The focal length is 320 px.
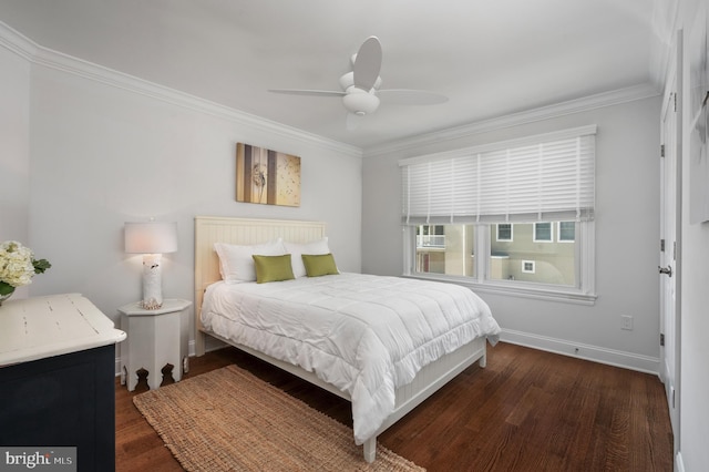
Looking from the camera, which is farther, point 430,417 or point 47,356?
point 430,417

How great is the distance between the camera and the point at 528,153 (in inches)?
140

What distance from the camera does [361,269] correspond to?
5.24 m

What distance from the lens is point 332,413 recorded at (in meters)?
2.20

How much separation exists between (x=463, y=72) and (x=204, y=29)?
2.01 metres

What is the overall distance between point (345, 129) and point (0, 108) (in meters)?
3.07

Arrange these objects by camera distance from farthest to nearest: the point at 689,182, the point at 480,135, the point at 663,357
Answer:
1. the point at 480,135
2. the point at 663,357
3. the point at 689,182

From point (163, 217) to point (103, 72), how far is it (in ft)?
4.24

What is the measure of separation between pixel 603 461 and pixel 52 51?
15.0ft

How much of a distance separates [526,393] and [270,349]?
2.01m

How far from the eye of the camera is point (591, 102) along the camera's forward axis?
3.15 metres

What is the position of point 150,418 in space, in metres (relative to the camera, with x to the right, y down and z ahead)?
(-1.34, 1.20, 2.10)

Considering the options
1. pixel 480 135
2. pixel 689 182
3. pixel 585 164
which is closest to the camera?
pixel 689 182

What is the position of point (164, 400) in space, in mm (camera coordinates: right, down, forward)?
(-1384, 1199, 2328)

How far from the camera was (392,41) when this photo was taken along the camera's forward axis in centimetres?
226

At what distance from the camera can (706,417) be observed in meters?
1.06

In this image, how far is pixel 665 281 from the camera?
2637 millimetres

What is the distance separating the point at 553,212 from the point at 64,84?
460 centimetres

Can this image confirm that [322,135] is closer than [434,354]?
No

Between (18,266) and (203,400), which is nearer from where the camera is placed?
(18,266)

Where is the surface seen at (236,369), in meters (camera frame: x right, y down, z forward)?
(-1.07, 1.21, 2.89)

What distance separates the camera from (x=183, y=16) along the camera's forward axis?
2.03 m

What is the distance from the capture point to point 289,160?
13.6 feet
